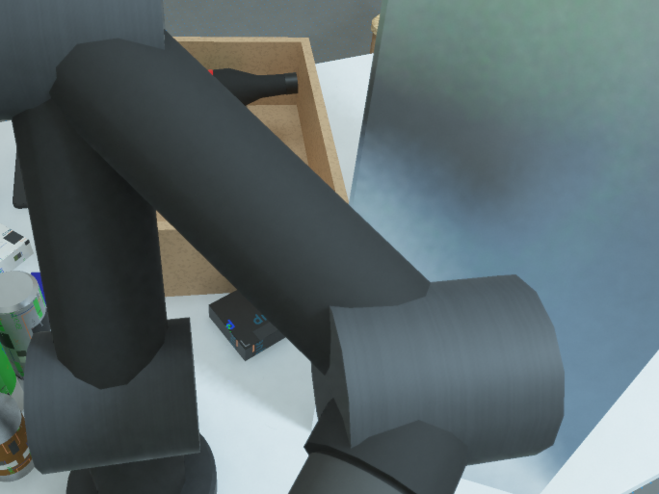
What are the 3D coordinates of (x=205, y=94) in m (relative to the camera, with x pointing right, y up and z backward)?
(-0.069, 0.085, -0.371)

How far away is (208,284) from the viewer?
2.698ft

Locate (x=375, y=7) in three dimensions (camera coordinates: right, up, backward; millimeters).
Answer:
(186, 974, -2712)

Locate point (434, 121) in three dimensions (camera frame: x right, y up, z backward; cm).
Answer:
(6.3, 7.5, -40.2)

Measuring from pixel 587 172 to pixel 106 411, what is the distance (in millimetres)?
355

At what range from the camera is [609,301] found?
1.541 ft

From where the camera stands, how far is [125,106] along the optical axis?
0.362 metres

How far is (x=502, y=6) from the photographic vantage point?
0.342 meters

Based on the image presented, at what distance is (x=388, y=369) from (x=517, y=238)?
0.550 feet

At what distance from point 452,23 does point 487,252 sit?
17.2cm

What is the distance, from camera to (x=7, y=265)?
0.818 m

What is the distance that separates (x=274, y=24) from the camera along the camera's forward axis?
254.6 cm

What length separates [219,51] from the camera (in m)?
1.018

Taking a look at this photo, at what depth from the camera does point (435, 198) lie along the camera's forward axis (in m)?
0.445

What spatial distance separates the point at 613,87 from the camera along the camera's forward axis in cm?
35.7

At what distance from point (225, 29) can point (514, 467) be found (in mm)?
2173
